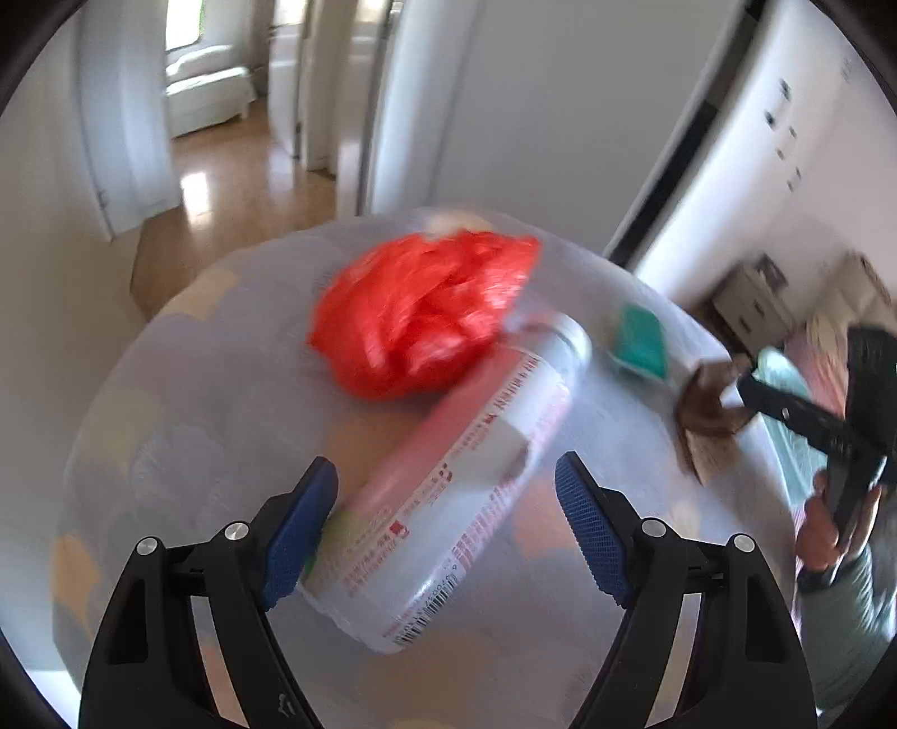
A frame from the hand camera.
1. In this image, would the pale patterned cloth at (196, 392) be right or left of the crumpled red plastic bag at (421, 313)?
left
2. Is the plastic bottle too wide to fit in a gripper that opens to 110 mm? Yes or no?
no
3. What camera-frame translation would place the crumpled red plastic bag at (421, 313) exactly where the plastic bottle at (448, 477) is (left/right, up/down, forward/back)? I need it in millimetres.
right: 12, then down: 60, then back: 38
